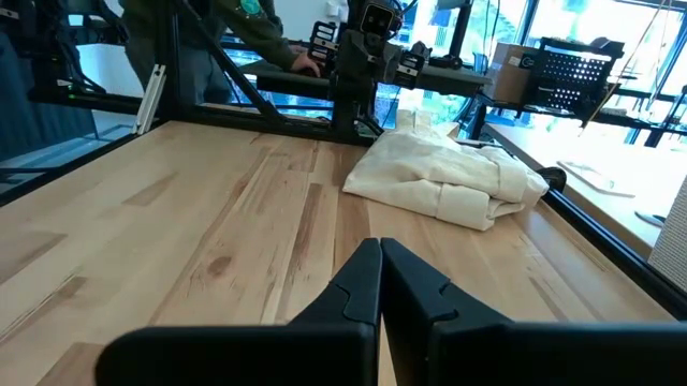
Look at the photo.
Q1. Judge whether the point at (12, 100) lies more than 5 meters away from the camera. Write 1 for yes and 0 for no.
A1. 0

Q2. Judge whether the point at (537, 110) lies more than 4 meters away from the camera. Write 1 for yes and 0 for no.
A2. 0

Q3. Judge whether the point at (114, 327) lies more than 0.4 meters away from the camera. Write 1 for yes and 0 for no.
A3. 0

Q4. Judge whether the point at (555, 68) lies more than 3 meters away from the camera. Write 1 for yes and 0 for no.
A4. 0

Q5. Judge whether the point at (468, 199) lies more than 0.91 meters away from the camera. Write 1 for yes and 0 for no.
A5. 0

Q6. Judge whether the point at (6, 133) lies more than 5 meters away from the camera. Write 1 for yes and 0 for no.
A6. 0

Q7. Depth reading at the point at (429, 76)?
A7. 1.07 meters

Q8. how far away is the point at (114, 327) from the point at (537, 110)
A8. 2.36 meters

